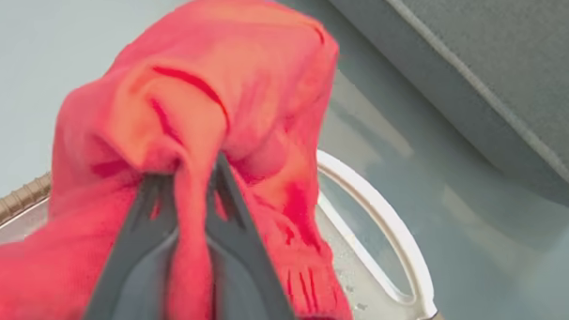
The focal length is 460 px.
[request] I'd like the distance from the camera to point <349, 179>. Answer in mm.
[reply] 279 millimetres
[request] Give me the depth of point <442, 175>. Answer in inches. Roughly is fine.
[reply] 21 inches
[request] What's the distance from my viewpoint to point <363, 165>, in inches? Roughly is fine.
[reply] 20 inches
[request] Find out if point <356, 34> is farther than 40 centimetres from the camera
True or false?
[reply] true
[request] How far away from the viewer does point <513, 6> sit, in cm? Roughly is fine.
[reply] 37 centimetres
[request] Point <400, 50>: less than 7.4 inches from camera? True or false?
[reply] false
